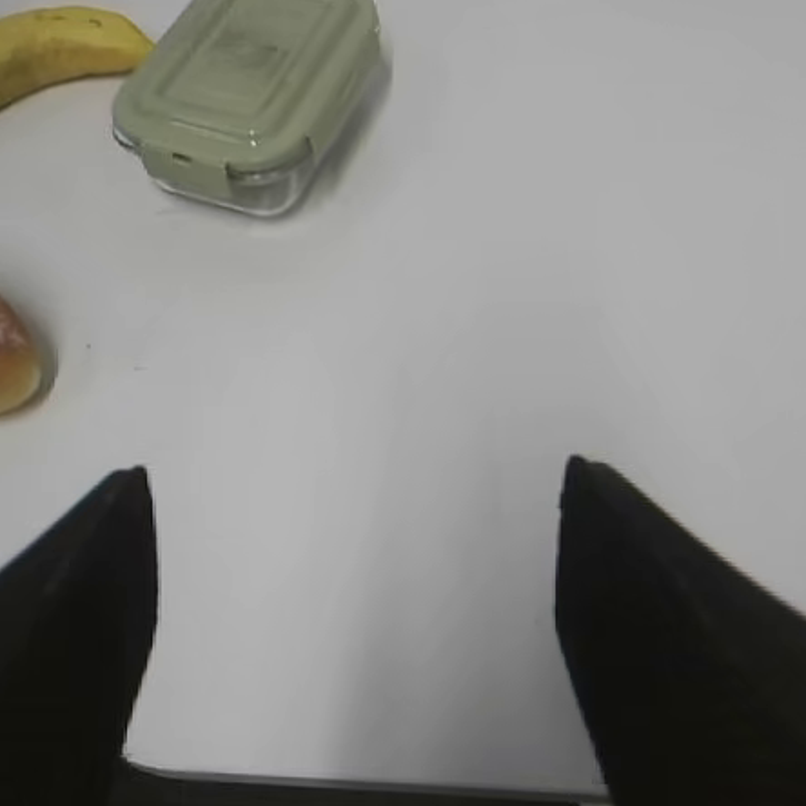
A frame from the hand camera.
Robot, is the lunch box at pixel <251, 77> under 200 mm from your finger tips?
1) Yes 2) No
=> 2
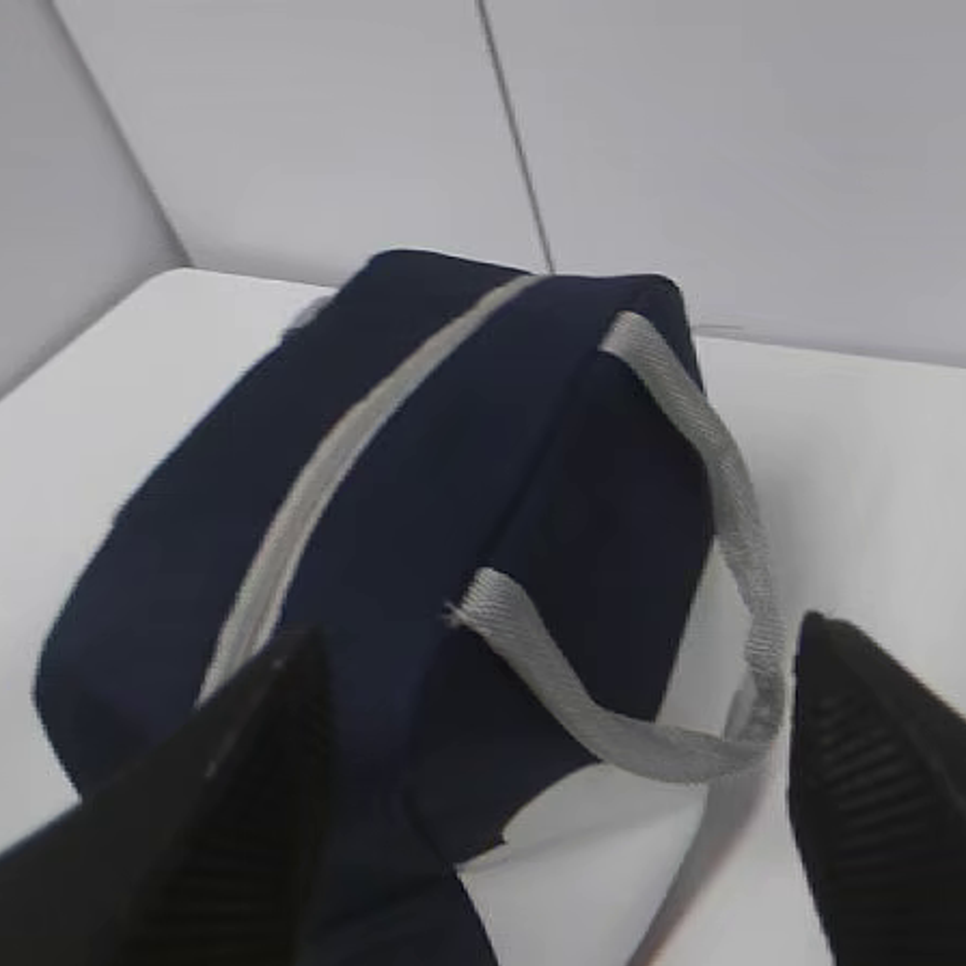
Robot, is the grey handle at pixel <723, 497> under 300 mm from your finger tips?
1) Yes 2) No
=> 1
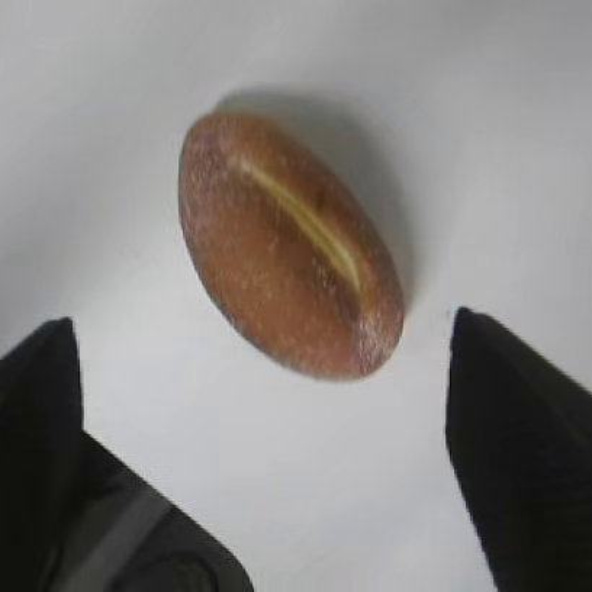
Robot, is the bread at pixel <290, 245> under 200 mm from your finger tips?
1) Yes 2) No
=> 1
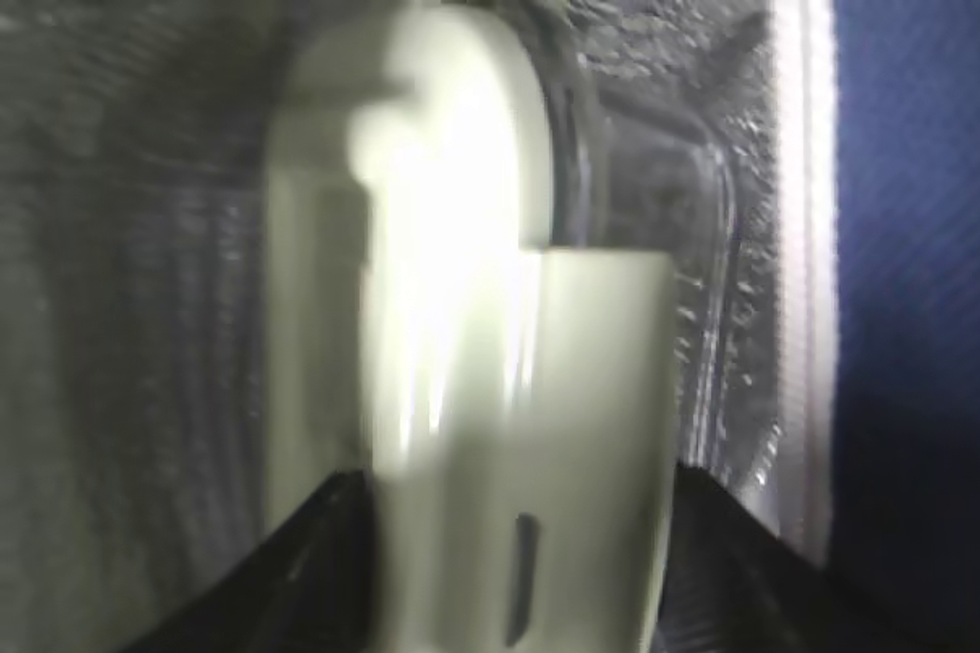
Robot, is the lunch box at pixel <472, 324> under 23 mm from your finger tips?
1) No 2) Yes
=> 1
